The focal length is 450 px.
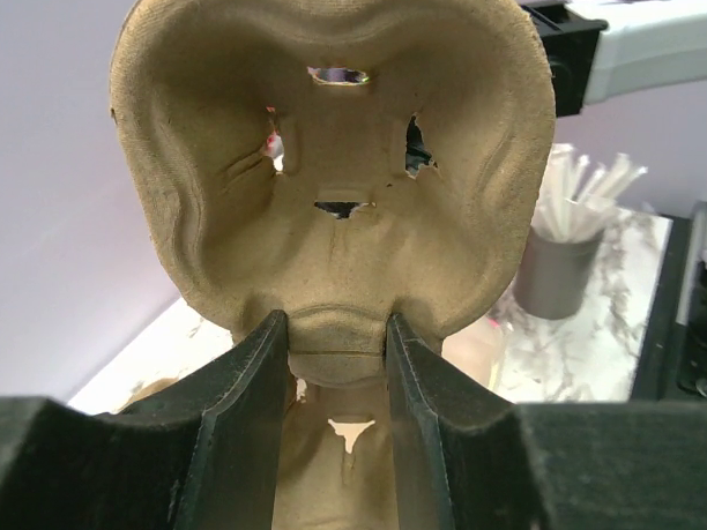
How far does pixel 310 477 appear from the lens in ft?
0.624

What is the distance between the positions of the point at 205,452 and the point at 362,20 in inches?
3.36

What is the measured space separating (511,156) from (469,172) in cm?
1.2

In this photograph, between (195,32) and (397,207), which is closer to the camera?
(195,32)

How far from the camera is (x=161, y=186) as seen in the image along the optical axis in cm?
11.4

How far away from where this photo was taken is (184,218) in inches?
4.75

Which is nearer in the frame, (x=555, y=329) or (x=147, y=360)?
(x=555, y=329)

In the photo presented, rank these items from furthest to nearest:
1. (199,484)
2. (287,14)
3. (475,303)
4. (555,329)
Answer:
(555,329), (475,303), (287,14), (199,484)

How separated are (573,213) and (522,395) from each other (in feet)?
0.811

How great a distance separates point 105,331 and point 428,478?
78.4 centimetres

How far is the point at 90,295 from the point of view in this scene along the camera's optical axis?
68.4 centimetres

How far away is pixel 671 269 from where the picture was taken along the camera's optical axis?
70.8 cm

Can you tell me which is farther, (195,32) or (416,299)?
(416,299)

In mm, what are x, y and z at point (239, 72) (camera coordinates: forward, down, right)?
(117, -50, -29)

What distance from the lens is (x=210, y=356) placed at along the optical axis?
2.360 ft

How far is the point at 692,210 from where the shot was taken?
0.807 metres

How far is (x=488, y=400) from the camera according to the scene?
0.259 ft

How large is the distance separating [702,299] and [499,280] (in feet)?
2.211

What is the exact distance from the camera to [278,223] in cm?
15.1

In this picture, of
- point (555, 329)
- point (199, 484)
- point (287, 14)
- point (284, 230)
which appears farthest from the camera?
point (555, 329)

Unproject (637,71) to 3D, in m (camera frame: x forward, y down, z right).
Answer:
(0.297, -0.130, 0.189)

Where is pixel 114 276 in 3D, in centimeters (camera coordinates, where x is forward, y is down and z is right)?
(71.0, 1.8, -37.5)
